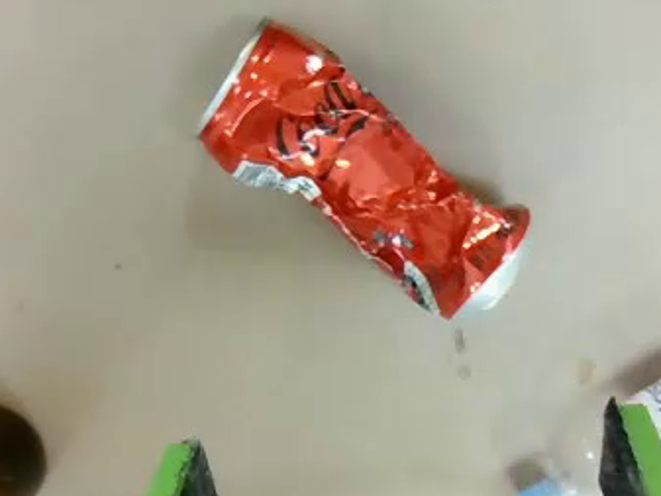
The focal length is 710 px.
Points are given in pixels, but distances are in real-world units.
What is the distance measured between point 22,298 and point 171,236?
0.222ft

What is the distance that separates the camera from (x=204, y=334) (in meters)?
0.292

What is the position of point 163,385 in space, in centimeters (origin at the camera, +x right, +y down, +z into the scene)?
(-7.0, 5.8, 29.1)

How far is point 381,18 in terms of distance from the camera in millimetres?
287

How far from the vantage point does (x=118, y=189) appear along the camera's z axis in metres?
0.274

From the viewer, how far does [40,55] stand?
0.848 ft

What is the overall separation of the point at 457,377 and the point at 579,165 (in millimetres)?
113

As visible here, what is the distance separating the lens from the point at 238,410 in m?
0.300

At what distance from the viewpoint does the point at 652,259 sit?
1.107ft

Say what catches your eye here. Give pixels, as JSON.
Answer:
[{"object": "red can", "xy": [361, 189]}]

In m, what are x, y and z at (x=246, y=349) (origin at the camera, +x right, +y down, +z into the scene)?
(-0.035, 0.043, 0.297)

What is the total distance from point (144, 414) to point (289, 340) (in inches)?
2.77

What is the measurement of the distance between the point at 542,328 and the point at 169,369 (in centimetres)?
17.2

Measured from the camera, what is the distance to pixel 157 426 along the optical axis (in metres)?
0.293

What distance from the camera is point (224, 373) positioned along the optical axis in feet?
0.972
